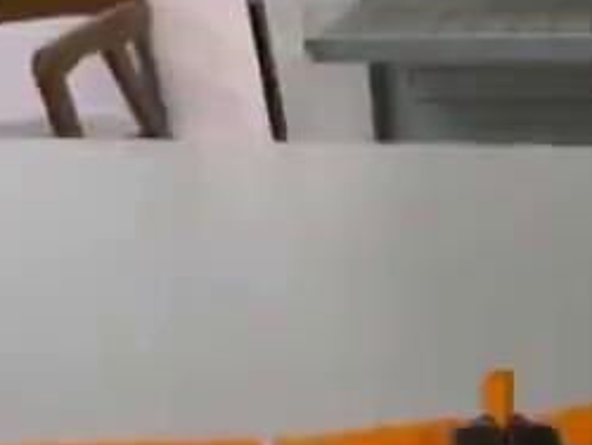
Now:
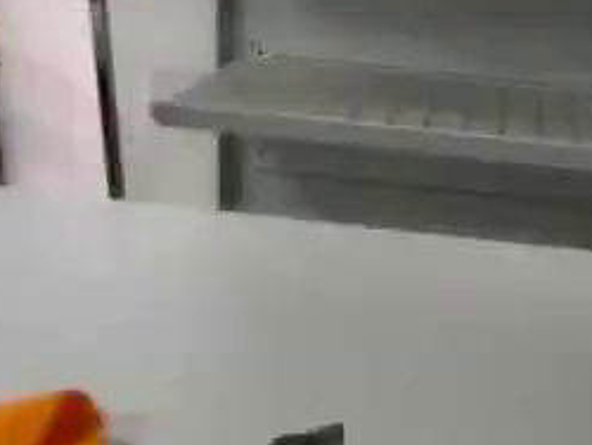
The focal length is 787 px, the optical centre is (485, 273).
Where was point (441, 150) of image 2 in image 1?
out of view
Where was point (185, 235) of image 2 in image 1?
[372, 174]
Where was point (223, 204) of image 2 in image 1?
[379, 136]
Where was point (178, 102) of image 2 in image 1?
[325, 38]
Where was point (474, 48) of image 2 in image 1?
out of view
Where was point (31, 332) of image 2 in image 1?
[232, 296]
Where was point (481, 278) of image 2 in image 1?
out of view
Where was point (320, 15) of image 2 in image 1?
out of view
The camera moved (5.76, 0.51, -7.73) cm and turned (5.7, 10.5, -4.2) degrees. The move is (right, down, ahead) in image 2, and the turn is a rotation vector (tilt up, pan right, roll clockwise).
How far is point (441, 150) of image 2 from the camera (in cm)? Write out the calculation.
Match in image 1: out of view, so can't triangulate
Depth by eye ≈ 119.0 cm
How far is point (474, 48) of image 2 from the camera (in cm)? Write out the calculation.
Match in image 1: out of view, so can't triangulate
Depth by eye ≈ 148.1 cm
